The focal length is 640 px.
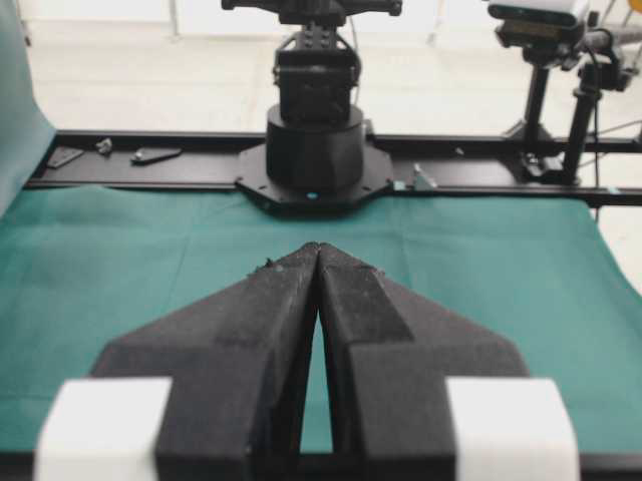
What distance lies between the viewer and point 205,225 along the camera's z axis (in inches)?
26.16

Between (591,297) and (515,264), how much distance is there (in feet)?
0.249

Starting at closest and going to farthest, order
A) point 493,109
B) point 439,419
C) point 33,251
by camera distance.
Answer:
point 439,419, point 33,251, point 493,109

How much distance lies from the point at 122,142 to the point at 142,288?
0.309 metres

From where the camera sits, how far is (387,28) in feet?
11.514

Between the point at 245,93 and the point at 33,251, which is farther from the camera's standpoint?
the point at 245,93

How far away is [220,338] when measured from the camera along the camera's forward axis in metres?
0.066

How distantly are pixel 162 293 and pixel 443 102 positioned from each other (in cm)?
240.6

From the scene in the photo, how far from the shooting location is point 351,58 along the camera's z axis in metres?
0.634

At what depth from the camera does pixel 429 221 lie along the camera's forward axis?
2.263 ft

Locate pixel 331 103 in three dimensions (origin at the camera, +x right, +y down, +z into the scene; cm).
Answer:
(2.3, -13.6, 65.2)

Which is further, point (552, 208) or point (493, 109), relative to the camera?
point (493, 109)

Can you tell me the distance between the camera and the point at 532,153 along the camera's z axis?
842 mm

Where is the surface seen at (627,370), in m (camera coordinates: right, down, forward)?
(0.258, 0.109, 0.514)

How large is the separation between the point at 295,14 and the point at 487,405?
58.0cm

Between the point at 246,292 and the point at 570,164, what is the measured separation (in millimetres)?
780

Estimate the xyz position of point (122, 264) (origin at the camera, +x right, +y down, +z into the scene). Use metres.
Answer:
(-0.178, 0.026, 0.609)

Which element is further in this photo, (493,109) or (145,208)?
(493,109)

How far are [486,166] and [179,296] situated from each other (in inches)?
17.46

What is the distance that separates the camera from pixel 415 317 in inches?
2.93

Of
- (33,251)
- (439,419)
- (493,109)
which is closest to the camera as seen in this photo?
(439,419)

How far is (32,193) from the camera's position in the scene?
70.4 cm

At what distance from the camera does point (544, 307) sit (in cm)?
57.6
